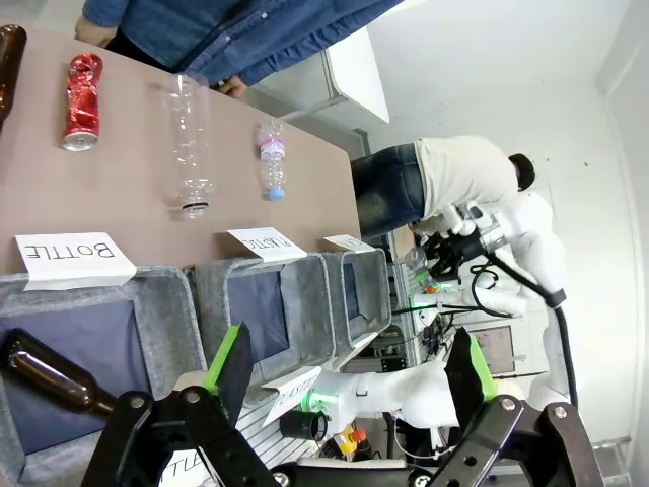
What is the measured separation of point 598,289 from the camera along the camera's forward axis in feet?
6.991

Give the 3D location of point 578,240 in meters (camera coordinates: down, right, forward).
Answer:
(-0.078, 1.930, 2.232)

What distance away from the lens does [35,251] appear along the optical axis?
0.982 ft

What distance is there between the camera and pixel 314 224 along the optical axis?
0.903 meters

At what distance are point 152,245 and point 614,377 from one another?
3073 mm

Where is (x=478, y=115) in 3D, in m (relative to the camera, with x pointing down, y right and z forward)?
(-1.107, 1.314, 2.655)

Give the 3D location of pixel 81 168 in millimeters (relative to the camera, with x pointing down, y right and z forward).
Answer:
(-109, -309, 408)

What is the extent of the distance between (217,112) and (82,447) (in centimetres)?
60.3

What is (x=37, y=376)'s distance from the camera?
0.288 metres

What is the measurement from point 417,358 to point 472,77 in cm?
203.3

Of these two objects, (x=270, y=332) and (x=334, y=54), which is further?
(x=334, y=54)

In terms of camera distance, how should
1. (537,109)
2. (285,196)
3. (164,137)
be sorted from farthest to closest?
(537,109)
(285,196)
(164,137)

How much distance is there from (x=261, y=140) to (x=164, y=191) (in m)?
0.287

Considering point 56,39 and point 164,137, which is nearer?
point 56,39

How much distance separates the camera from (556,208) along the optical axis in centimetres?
233.6

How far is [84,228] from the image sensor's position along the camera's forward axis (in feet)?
1.331

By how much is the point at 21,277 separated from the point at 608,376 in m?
3.195

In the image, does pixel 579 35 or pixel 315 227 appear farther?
pixel 579 35

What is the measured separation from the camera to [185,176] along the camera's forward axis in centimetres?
56.6

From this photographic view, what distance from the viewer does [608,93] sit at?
1.918 meters

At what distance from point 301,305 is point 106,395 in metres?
0.448

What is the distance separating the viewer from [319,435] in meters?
0.849

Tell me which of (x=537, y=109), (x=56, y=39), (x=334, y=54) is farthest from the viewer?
(x=537, y=109)
